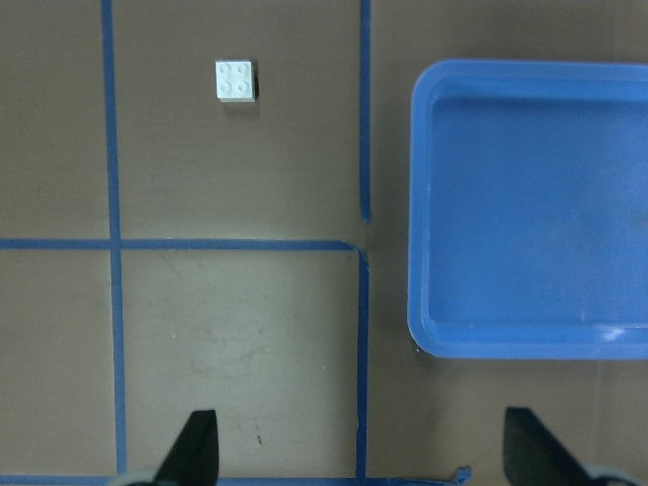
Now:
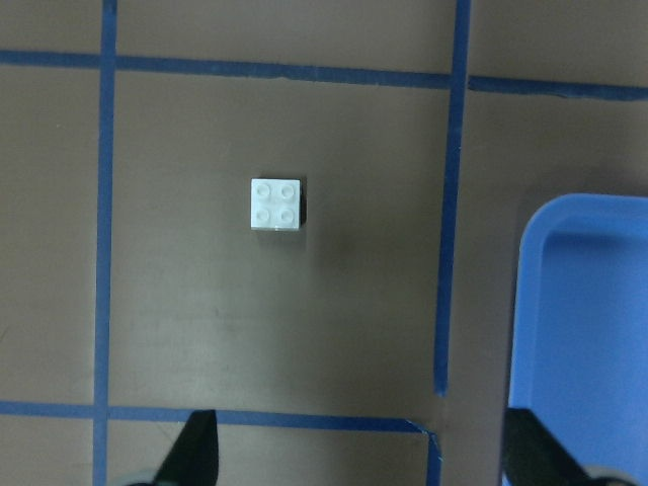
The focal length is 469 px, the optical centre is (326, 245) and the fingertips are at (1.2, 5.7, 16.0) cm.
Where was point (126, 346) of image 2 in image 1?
[131, 194]
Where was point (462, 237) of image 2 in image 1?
[375, 104]
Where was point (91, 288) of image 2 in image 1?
[103, 151]
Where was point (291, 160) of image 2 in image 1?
[244, 47]
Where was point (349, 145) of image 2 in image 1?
[287, 35]
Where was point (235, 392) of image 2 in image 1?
[214, 224]
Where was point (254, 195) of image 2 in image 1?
[218, 73]
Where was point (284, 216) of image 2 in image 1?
[240, 88]
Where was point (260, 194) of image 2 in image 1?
[222, 72]
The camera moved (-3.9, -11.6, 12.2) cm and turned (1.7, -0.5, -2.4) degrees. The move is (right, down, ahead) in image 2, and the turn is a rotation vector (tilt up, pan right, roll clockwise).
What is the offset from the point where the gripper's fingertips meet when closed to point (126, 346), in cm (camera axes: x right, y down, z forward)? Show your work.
In image 1: (131, 194)
Lens distortion: small
Without the rotation = (131, 194) rotated by (-1.7, 0.5, 2.4) degrees = (138, 200)
Disparity in y = 200 - 346 = -146 px
Pixels from centre = 200 - 245 = -45 px
Depth = (focal length * move down - pixels from centre * move ahead) / disparity = (469 * (-11.6) - (-45) * 12.2) / (-146) = (-5440.4 - (-549)) / (-146) = -4891.4 / (-146) = 33.5 cm
Right of the camera = (x - centre x) * depth / focal length = (126 - 326) * 33.5 / 469 = -14.3 cm
Down from the camera = (y - centre y) * depth / focal length = (346 - 245) * 33.5 / 469 = 7.2 cm
Offset = (right, down, depth) - fingertips = (-14.3, 7.2, 33.5) - (1.2, 5.7, 16.0) = (-15.5, 1.5, 17.5) cm
Between the fingers? no
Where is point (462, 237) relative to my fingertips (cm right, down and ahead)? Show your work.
In image 1: (375, 104)
Lens distortion: small
Without the rotation = (375, 104) rotated by (-1.7, 0.5, 2.4) degrees = (384, 121)
Disparity in y = 121 - 237 = -116 px
Pixels from centre = 121 - 245 = -124 px
Depth = (focal length * move down - pixels from centre * move ahead) / disparity = (469 * (-11.6) - (-124) * 12.2) / (-116) = (-5440.4 - (-1512.8)) / (-116) = -3927.6 / (-116) = 33.9 cm
Right of the camera = (x - centre x) * depth / focal length = (462 - 326) * 33.9 / 469 = 9.8 cm
Down from the camera = (y - centre y) * depth / focal length = (237 - 245) * 33.9 / 469 = -0.6 cm
Offset = (right, down, depth) - fingertips = (9.8, -0.6, 33.9) - (1.2, 5.7, 16.0) = (8.6, -6.3, 17.9) cm
Between the fingers? no
